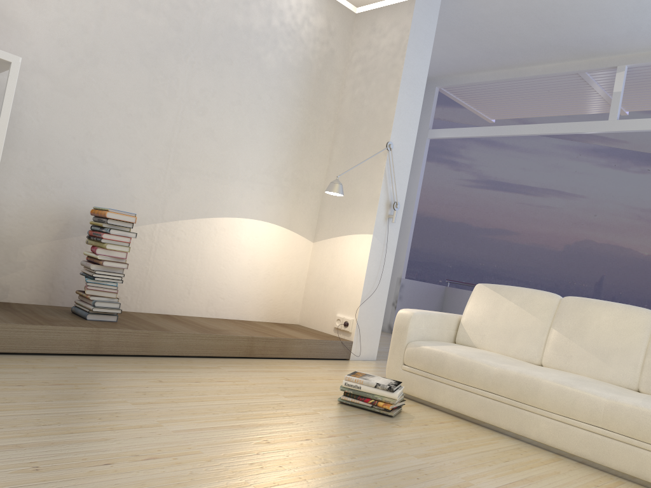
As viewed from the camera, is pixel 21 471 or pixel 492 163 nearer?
pixel 21 471

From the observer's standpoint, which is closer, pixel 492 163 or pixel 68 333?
pixel 68 333

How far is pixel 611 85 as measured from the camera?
266 inches

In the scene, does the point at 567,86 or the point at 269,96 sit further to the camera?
the point at 567,86

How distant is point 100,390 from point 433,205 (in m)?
9.20

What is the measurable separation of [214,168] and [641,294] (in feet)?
30.8

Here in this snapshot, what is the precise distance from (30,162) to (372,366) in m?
2.96

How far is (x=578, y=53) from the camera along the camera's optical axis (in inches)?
246

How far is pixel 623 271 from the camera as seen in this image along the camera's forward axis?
1073 cm

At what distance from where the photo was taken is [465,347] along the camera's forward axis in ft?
12.2

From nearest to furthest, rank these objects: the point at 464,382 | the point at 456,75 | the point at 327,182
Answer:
the point at 464,382, the point at 327,182, the point at 456,75

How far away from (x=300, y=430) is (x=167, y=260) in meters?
2.16

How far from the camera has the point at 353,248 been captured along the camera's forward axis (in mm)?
4947

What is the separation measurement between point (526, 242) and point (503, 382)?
828cm

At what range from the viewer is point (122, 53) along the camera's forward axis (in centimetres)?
388

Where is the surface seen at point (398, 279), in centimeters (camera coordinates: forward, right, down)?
(776, 100, 49)

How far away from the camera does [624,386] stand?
328cm

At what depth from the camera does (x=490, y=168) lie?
1105 cm

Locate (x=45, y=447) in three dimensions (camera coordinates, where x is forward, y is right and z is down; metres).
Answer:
(1.85, -0.92, 0.67)

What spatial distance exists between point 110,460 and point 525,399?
2.20m

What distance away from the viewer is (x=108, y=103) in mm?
3845

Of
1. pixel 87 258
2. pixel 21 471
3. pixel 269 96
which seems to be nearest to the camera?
pixel 21 471

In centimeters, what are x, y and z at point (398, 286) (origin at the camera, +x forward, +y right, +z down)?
(773, 101, 59)
